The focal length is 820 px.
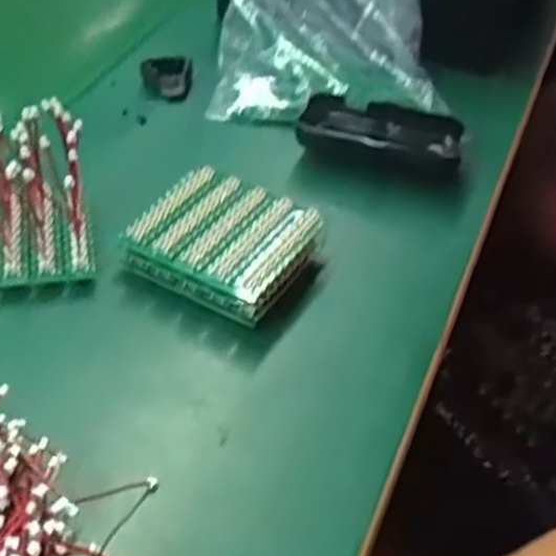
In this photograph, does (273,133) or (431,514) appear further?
(431,514)

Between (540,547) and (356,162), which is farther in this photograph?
(356,162)

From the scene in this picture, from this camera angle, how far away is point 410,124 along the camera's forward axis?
575 mm

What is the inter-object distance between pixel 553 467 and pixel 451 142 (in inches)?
17.06

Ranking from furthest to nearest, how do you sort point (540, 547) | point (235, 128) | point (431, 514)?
1. point (431, 514)
2. point (235, 128)
3. point (540, 547)

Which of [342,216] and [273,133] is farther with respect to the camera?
[273,133]

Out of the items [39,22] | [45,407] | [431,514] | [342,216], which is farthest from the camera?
[39,22]

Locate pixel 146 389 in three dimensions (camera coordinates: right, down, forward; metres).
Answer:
(-0.067, 0.057, 0.421)

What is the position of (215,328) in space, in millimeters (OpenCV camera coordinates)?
(-34, 28, 455)

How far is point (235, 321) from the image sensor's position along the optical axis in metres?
0.461

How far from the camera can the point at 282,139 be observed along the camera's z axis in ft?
1.983

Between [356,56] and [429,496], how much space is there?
44.6 centimetres

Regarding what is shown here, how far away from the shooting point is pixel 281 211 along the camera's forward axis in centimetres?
47.7

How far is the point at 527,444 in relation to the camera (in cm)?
84.8

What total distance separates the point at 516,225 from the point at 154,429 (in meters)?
0.838

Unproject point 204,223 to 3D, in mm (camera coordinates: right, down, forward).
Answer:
(-41, -30, 463)

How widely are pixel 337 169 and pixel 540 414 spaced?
397mm

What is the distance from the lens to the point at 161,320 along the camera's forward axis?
1.506 feet

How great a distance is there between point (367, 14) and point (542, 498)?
0.500 meters

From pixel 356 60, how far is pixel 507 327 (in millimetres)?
481

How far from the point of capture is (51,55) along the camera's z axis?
1.538 m

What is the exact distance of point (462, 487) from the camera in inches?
32.53

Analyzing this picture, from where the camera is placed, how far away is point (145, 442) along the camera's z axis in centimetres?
39.7
